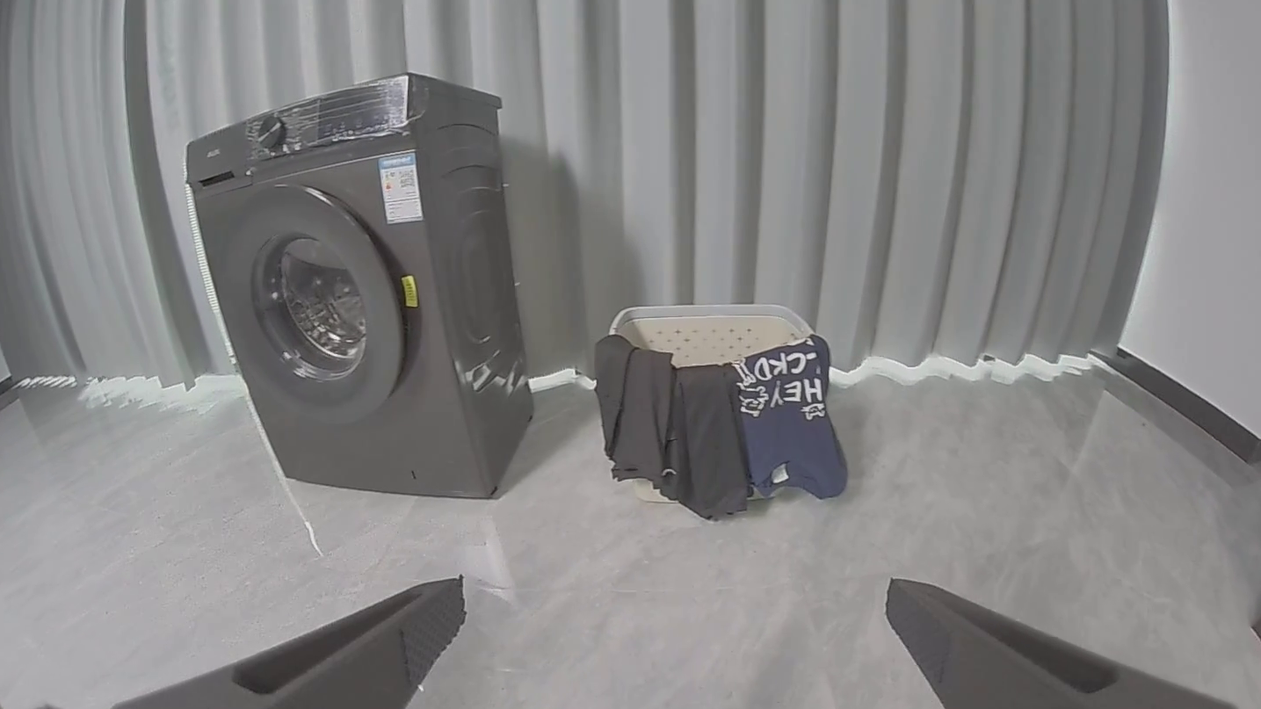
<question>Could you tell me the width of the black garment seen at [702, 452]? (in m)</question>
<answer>0.132 metres</answer>
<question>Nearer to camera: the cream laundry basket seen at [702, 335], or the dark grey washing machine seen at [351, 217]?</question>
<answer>The dark grey washing machine</answer>
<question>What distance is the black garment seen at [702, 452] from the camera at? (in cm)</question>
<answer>79.4 centimetres</answer>
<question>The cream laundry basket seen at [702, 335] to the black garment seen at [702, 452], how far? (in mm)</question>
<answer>314 millimetres</answer>
